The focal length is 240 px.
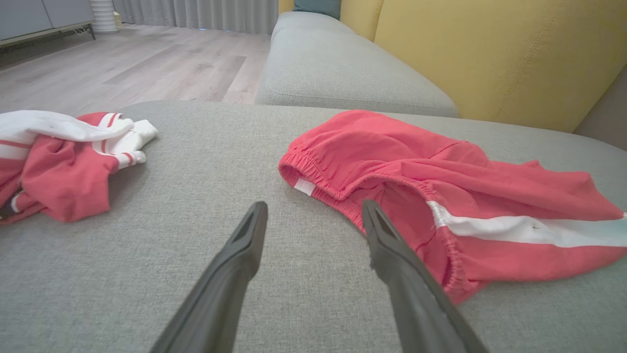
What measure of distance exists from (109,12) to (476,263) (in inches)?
141.83

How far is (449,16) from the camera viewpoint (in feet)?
2.505

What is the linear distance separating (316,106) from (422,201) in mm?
458

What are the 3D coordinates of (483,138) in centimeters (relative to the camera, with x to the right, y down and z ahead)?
(26.7, -7.7, 37.1)

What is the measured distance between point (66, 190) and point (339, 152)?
22.3cm

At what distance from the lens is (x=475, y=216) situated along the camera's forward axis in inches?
7.88

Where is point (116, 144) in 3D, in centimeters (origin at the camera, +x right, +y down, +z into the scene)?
(-21.1, -4.6, 25.1)

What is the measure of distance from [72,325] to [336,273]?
0.564 feet

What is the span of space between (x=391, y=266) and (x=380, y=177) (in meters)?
0.126

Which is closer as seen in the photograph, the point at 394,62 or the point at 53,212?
the point at 53,212

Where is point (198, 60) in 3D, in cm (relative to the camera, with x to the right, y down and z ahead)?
(-92.3, -102.5, 190.3)

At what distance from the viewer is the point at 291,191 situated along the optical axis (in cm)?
23.5

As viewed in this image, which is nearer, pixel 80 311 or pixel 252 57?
pixel 80 311

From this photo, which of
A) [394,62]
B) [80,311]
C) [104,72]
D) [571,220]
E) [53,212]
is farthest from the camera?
[104,72]

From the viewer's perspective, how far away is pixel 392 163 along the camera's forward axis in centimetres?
21.9

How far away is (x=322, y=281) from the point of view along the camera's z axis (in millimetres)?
173

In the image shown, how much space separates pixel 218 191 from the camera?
8.93 inches

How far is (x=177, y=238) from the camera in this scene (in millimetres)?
187

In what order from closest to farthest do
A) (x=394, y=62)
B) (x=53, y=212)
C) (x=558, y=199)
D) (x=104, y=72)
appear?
(x=53, y=212) < (x=558, y=199) < (x=394, y=62) < (x=104, y=72)

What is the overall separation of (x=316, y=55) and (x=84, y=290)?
81.0 cm

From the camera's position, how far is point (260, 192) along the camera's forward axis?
9.06 inches

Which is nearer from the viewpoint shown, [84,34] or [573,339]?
[573,339]

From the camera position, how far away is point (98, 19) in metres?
2.254
